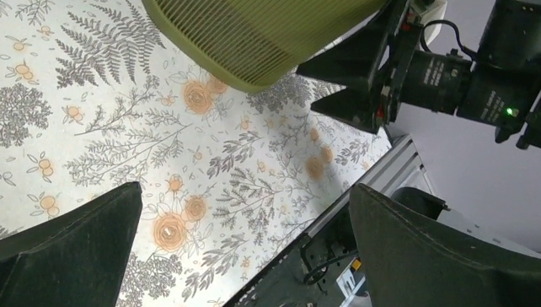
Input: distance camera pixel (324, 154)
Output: 23.6 inches
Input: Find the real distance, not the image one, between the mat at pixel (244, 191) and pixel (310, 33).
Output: 8.5 inches
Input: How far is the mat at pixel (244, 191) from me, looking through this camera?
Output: 18.9 inches
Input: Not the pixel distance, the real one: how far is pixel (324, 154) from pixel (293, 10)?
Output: 11.1 inches
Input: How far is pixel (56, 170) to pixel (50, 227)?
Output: 11.4 inches
